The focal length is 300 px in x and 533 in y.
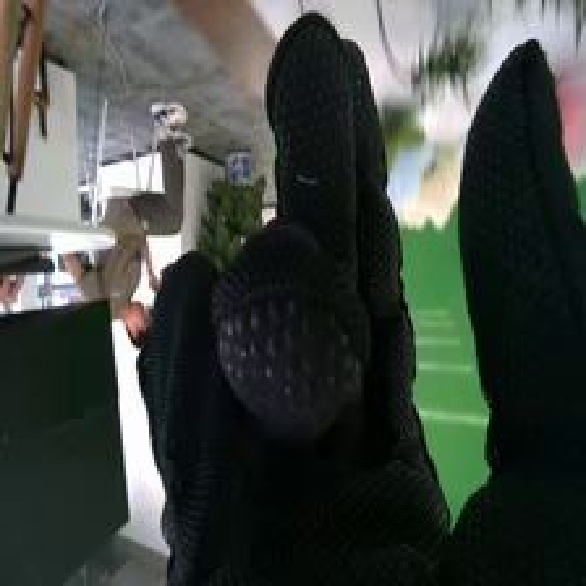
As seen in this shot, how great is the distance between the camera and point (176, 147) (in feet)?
7.732

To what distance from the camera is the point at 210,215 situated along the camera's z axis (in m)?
2.895

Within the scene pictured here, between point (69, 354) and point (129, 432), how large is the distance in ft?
8.708

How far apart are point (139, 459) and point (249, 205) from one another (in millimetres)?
1789

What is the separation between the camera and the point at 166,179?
7.354 feet

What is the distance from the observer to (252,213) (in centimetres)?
291.1

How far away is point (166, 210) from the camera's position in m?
2.247

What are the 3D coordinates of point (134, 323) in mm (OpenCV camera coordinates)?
(-1207, 135, 2203)

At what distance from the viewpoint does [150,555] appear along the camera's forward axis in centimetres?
293.5

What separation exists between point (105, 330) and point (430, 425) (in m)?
1.176

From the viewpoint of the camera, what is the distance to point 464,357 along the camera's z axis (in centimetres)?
118.8

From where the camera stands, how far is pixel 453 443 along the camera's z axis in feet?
3.939

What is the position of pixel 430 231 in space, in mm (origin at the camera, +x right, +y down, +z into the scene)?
(556, -138, 1218)

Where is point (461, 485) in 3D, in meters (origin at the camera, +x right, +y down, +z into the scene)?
(0.676, 0.446, 1.195)

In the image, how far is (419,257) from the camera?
1.233 m
